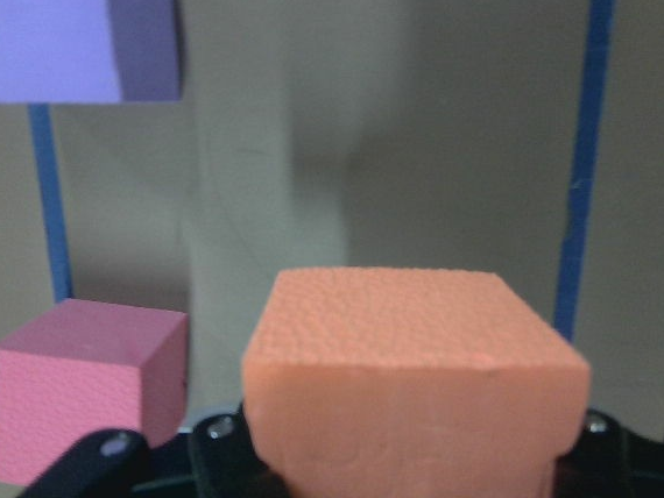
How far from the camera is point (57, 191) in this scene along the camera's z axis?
10.09 inches

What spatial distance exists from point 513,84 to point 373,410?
0.588 feet

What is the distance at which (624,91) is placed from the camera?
0.224 meters

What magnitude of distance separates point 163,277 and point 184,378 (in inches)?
2.11

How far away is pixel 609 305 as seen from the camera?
0.252 metres

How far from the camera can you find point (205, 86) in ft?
0.782

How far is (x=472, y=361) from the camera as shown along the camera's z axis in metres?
0.093

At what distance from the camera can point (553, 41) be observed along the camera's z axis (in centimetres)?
22.1

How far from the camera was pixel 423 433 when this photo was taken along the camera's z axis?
0.096m

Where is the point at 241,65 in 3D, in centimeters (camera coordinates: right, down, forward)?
(-3.9, -7.9, 23.5)

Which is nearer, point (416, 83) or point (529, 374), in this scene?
point (529, 374)

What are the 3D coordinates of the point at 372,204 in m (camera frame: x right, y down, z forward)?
(0.018, -0.020, 0.247)

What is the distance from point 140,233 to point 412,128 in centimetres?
13.5

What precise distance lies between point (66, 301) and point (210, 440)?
0.632 ft

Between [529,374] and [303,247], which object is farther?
[303,247]

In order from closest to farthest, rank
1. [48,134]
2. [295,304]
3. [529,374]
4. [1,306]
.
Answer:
1. [529,374]
2. [295,304]
3. [48,134]
4. [1,306]

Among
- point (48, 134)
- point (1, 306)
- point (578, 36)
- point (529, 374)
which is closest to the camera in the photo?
point (529, 374)

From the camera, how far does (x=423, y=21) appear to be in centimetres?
22.3

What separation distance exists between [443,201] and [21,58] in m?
0.170

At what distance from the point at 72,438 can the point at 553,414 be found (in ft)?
0.673

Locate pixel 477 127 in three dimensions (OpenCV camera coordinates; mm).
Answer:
(63, -53, 234)

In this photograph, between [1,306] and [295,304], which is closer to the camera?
[295,304]

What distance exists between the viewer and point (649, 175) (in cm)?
23.3
